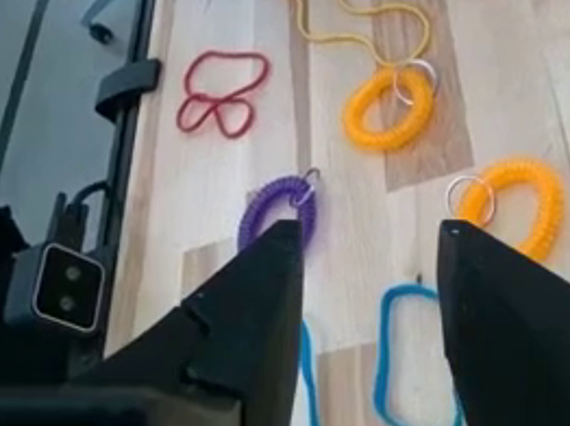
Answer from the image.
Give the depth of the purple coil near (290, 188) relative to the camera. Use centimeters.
38.3
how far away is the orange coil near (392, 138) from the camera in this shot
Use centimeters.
36.1
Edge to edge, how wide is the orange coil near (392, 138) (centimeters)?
5.0
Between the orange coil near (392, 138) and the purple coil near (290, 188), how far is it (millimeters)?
63
